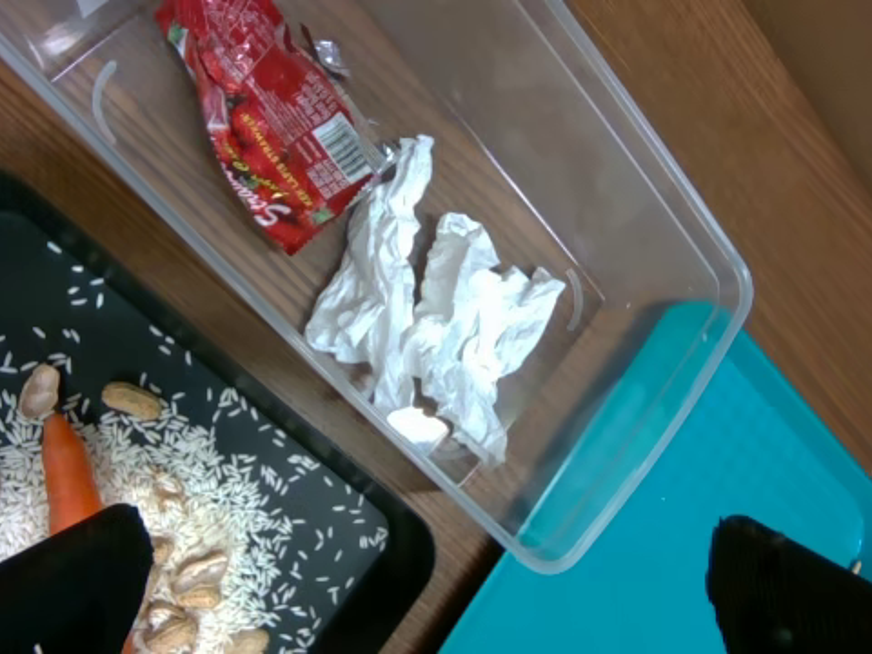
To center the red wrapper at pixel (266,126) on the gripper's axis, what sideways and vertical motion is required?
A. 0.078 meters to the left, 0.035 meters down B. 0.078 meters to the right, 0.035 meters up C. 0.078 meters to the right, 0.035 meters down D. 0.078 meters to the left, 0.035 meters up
D.
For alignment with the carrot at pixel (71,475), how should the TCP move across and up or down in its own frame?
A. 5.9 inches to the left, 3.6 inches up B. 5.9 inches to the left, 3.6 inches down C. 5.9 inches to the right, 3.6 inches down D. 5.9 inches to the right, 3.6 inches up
B.
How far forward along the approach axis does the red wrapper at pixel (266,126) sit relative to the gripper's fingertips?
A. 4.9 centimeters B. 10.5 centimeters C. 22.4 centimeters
C.
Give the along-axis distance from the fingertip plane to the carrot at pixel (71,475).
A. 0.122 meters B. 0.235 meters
A.
